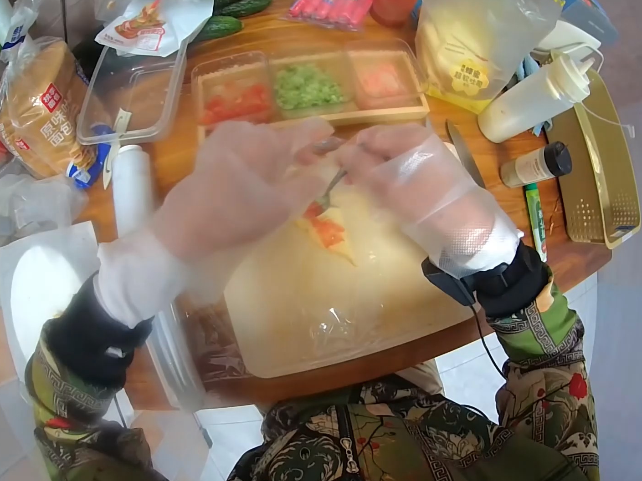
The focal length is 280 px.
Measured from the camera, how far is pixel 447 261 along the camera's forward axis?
7.88 inches

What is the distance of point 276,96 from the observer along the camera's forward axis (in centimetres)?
30.1

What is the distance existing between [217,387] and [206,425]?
982 mm

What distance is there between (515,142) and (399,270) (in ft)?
0.955

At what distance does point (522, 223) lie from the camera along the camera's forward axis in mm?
354

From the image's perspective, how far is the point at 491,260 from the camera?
0.191 m

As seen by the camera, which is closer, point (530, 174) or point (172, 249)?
point (172, 249)

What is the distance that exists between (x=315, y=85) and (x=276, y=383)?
362 mm

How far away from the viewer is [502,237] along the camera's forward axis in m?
0.184

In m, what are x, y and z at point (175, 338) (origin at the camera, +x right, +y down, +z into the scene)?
(-0.164, 0.112, 0.274)

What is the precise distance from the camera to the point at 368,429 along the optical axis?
22.5 cm

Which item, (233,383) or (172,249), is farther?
(233,383)

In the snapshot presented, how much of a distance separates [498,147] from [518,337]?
0.285 meters

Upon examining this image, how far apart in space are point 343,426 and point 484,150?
0.405 meters

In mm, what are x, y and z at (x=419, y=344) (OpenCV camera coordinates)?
(127, 135, 329)

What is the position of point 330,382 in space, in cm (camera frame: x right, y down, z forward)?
(1.1, 17.9, 32.0)

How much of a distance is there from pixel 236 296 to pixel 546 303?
318 mm

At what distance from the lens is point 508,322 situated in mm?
211

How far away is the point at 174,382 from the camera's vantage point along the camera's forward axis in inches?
10.13

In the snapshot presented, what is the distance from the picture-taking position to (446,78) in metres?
0.295
